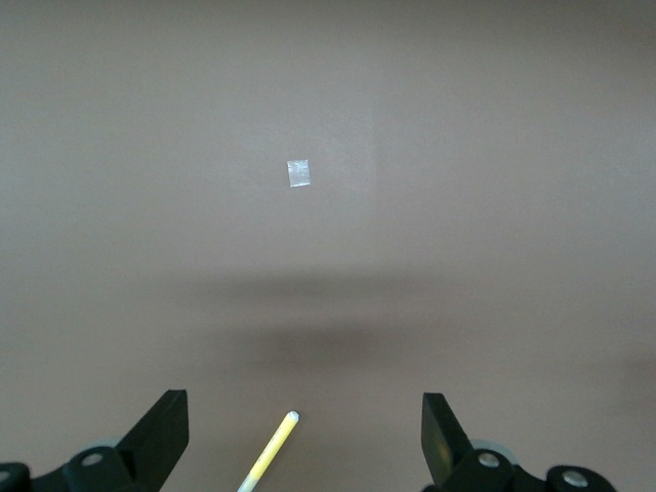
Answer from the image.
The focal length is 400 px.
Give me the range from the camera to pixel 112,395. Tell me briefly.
Estimated at 49.1 cm.
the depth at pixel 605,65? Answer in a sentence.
The camera is 46.1 cm from pixel 605,65.
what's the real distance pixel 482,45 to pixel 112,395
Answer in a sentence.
I'd say 61.3 cm.
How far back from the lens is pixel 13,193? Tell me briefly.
Roughly 46.1 cm.
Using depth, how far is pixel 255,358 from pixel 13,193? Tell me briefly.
Around 34.4 cm.
